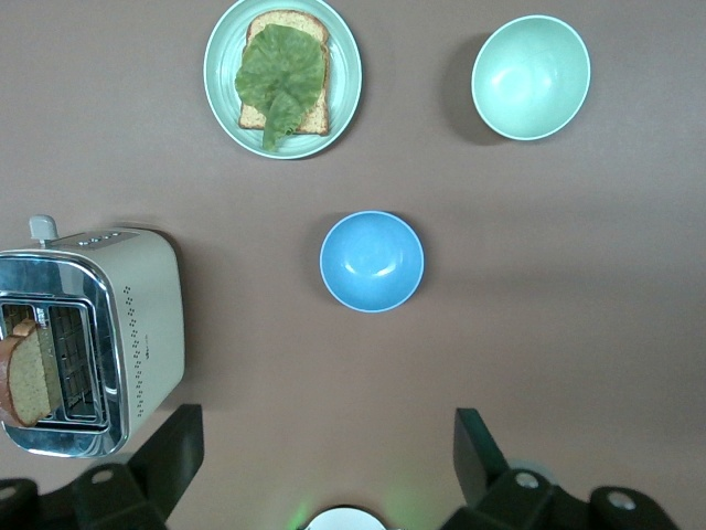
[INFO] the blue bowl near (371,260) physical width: 13.6cm
